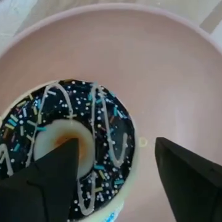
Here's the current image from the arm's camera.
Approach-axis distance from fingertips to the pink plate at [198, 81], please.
1.8 inches
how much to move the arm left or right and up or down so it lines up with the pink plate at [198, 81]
right 2.3 inches, then up 1.1 inches
